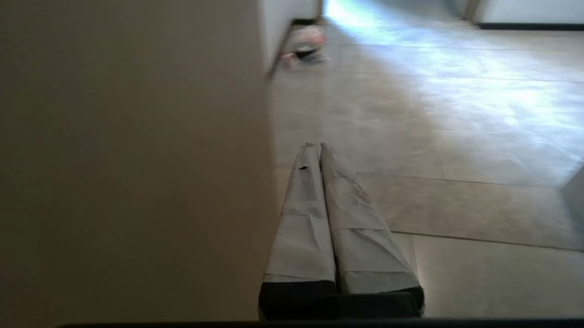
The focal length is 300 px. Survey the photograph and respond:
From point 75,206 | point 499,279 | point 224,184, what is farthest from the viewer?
point 499,279

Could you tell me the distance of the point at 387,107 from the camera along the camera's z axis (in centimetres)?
141.0

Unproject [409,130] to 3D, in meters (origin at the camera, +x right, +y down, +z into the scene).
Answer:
(0.500, -0.164, 1.272)

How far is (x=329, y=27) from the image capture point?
2234mm

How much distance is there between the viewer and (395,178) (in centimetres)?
106.3

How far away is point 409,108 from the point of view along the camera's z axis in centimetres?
139.8

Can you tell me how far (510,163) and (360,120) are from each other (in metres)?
0.594

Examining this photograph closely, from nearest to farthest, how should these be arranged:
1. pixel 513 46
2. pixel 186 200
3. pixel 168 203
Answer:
pixel 168 203
pixel 186 200
pixel 513 46

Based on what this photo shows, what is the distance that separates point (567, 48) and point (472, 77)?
2.703 ft

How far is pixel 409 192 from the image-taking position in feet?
3.326

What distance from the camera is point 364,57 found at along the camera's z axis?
1823 mm

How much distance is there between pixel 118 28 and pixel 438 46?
7.043 ft

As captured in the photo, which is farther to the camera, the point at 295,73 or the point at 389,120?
the point at 295,73

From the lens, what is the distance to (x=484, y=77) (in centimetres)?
160.8

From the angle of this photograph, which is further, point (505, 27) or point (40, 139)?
point (505, 27)

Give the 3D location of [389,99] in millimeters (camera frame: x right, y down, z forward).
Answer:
(481, -344, 1465)

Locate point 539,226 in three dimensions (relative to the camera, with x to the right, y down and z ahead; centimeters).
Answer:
(75.3, 17.5, 90.2)

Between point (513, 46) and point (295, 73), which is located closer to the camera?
point (295, 73)

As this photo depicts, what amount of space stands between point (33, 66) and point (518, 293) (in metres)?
1.004

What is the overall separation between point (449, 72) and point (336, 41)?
765 millimetres

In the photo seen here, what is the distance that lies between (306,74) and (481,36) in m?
1.331

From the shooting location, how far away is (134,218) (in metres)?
0.232

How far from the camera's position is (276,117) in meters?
1.367
